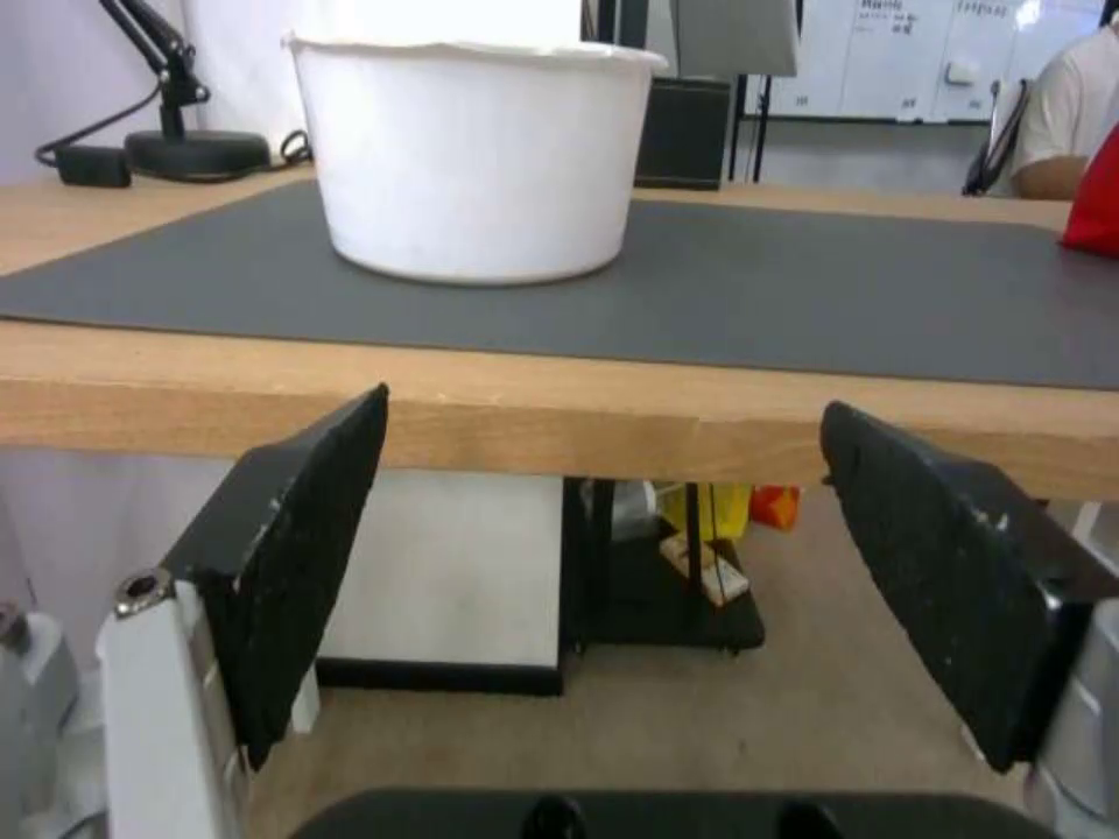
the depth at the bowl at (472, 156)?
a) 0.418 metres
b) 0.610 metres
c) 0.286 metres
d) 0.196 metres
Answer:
c) 0.286 metres
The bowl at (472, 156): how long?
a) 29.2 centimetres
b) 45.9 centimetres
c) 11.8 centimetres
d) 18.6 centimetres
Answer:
d) 18.6 centimetres
